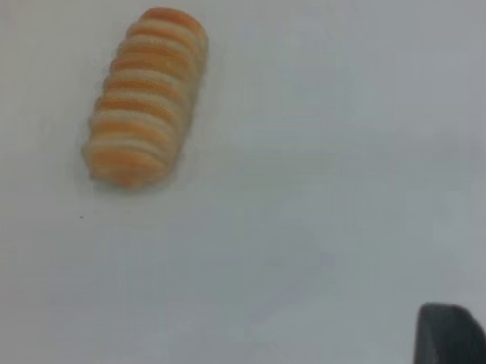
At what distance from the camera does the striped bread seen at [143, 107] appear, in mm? 473 mm
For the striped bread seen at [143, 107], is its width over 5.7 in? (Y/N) N
